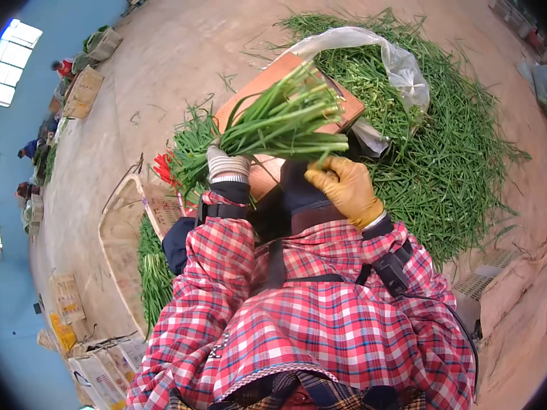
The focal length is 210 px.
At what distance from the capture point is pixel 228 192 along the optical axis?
0.33m

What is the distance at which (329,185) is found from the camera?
11.92 inches

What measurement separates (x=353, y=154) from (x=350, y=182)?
0.51 m

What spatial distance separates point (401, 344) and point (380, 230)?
0.18 meters

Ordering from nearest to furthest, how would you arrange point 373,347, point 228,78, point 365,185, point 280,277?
point 373,347, point 365,185, point 280,277, point 228,78

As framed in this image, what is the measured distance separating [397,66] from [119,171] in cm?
167.9

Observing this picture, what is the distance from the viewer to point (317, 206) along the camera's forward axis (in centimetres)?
46.5

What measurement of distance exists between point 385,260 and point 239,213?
234 millimetres

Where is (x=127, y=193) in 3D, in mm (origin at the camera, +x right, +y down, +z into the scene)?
(-622, -50, 740)

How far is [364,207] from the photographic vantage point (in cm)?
28.4

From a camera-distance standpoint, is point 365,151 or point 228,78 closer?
point 365,151

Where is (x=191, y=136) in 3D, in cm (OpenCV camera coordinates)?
(-28.0, -23.4, 65.0)

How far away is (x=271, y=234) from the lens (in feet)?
2.77

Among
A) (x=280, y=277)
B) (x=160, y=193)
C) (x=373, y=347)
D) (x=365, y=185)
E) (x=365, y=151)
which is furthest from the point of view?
(x=160, y=193)

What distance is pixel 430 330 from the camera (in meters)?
0.15

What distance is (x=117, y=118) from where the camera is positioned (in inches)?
46.53

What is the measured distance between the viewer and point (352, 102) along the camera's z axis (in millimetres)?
539

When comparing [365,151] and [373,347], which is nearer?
[373,347]

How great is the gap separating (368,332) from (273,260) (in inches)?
9.12

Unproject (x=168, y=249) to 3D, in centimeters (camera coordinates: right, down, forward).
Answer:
(-28.6, 11.9, 51.3)

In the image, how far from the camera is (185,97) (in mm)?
1046

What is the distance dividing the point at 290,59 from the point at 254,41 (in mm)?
607
